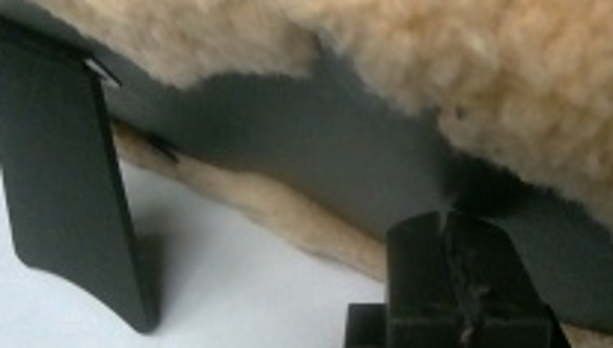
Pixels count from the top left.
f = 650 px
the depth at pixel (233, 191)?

~18.6 cm

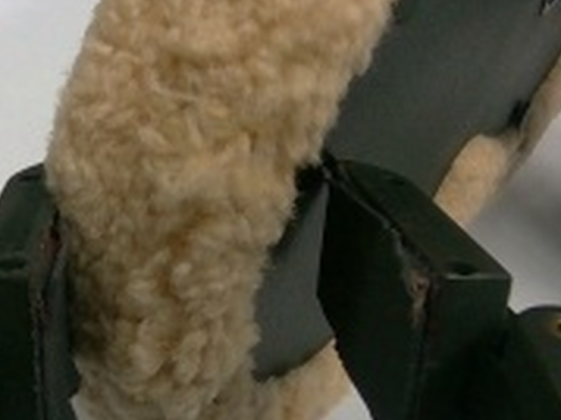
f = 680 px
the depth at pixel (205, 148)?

~7.9 cm

